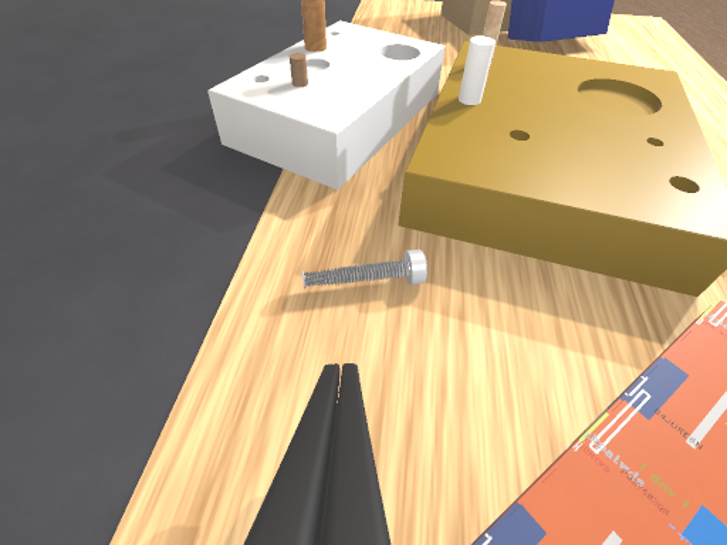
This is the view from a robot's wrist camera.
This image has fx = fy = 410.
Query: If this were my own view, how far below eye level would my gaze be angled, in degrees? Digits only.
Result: 49
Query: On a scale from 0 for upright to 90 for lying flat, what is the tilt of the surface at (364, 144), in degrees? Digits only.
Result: 0
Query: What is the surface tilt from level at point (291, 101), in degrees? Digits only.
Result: 0
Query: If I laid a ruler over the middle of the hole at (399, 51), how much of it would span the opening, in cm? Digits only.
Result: 3
